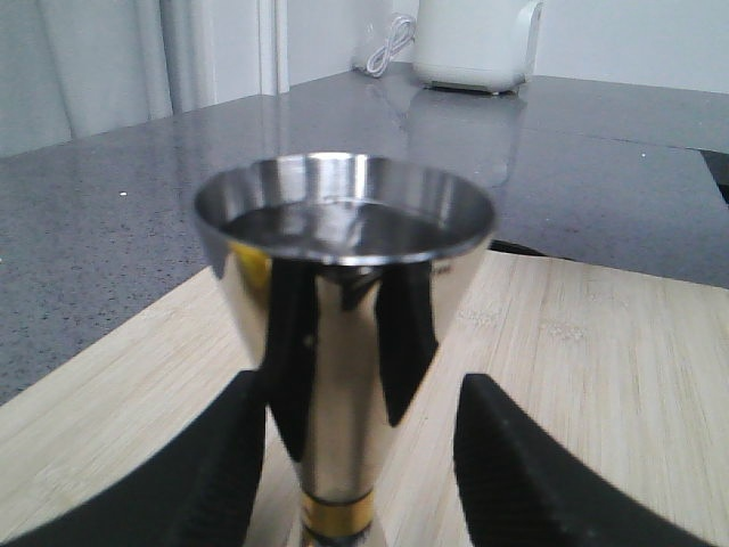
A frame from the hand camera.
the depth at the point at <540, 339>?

26.2 centimetres

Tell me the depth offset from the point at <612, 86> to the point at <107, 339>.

-91.3 centimetres

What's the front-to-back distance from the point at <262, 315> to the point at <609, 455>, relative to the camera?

12.2 centimetres

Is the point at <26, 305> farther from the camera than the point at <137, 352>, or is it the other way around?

the point at <26, 305>

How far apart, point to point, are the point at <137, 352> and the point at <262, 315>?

18.6 centimetres

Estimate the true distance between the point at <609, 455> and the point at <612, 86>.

112.5 centimetres

